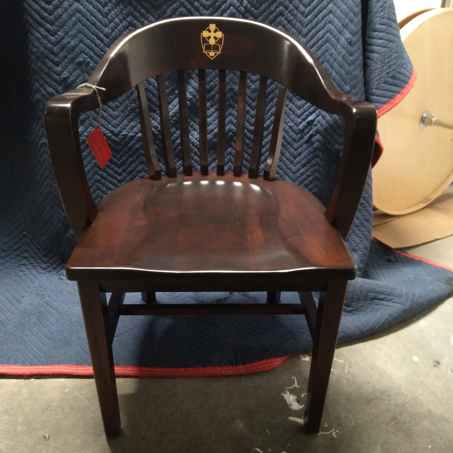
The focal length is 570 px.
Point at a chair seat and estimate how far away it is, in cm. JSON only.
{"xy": [209, 232], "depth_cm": 107.4}
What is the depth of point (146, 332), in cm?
144.6
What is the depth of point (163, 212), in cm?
114.2
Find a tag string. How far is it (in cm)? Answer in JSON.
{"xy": [98, 100], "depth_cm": 109.0}
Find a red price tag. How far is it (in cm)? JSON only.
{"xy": [99, 146], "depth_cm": 115.4}
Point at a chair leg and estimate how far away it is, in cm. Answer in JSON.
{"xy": [100, 354], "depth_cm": 108.7}
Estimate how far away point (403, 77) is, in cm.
141.9
